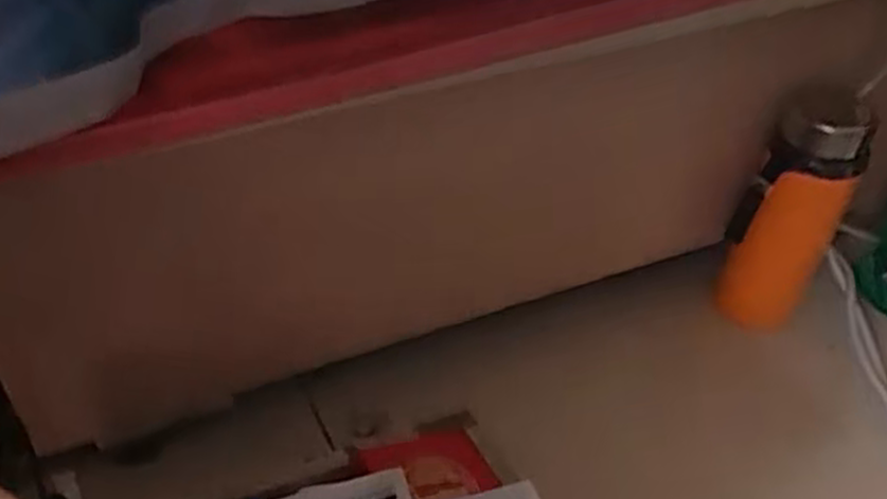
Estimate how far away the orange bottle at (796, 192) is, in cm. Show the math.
Edges: (846, 90), (738, 325)
Actual span ≈ 23.7 cm
Apparent span = √((846 - 738)² + (325 - 90)²) = 259 px
Focal length ≈ 830 px
Distance from the camera = focal length × actual span / apparent span = 830 × 23.7 / 259 = 75.9 cm
